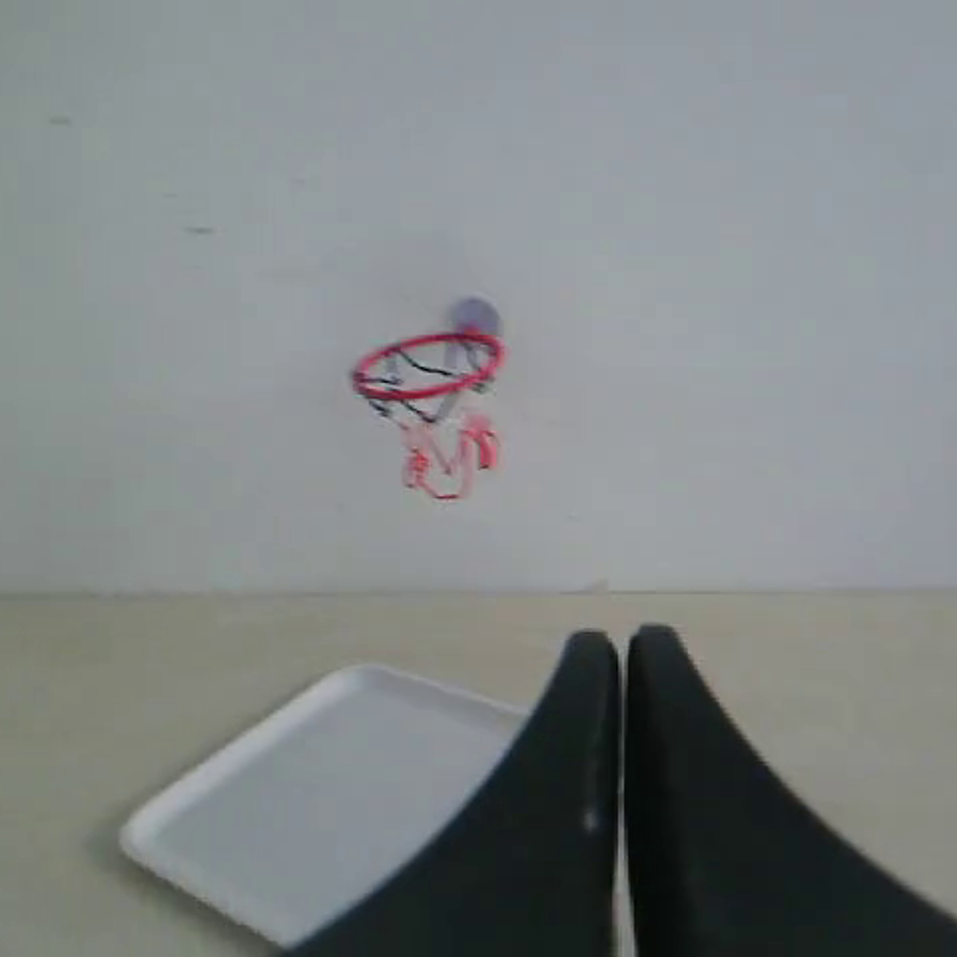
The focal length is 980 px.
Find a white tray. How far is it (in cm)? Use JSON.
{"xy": [294, 822], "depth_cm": 58.4}
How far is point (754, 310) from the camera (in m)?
0.698
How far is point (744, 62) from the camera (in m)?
0.644
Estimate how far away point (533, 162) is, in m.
0.695
